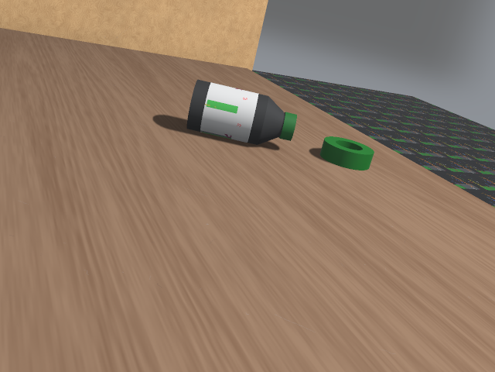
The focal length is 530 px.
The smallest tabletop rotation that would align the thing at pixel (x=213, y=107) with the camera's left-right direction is 2 deg.
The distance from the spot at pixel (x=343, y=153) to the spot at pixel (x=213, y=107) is 15.2 cm.
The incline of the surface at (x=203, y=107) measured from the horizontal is 78 deg.
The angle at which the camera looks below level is 20 deg.
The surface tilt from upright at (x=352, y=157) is 0 deg.
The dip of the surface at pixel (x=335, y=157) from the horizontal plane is 90 deg.
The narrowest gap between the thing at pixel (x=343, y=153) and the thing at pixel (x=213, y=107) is 4.0 cm.
